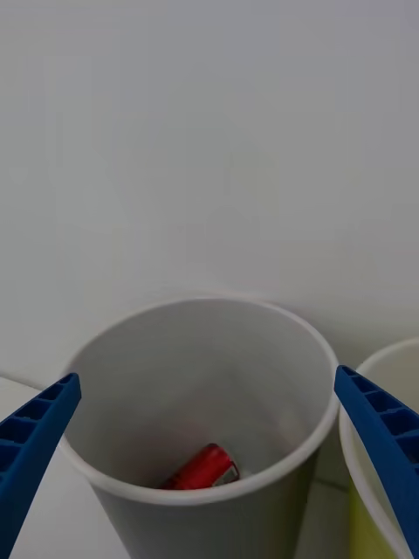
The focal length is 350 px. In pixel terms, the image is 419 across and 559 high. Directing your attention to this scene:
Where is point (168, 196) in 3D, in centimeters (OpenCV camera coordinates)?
(-3.6, -8.1, 32.8)

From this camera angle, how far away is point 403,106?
0.744ft

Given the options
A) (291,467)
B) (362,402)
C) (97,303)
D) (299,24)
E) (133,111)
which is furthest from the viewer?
(97,303)

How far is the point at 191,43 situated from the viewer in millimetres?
264

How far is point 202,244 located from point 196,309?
66mm

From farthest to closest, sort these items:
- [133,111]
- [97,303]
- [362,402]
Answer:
[97,303], [133,111], [362,402]

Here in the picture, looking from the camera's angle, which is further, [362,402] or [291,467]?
[291,467]

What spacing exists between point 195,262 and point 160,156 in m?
0.10

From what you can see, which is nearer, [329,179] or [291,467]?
[291,467]

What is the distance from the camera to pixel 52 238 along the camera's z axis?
1.354 ft

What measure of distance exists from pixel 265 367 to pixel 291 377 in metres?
0.03

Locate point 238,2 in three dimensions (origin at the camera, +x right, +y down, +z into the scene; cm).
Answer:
(2.3, -19.8, 24.0)

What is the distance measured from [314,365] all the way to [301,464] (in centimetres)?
10.3

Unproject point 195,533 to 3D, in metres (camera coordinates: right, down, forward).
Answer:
(-0.006, 0.140, 0.189)

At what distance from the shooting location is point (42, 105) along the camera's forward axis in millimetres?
341

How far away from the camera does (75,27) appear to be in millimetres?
294

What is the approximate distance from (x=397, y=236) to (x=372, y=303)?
0.06 m

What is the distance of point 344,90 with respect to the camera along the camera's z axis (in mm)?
237

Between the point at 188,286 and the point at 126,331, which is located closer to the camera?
the point at 126,331

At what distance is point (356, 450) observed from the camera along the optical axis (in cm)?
18.4

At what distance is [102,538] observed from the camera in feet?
1.19

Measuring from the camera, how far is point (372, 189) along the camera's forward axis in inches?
10.02

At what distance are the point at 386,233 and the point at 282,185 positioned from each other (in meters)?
0.09
